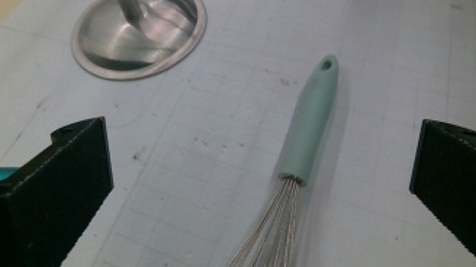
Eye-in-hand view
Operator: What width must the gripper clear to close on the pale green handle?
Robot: 2.4 centimetres
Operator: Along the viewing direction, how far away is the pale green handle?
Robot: 24.9 centimetres
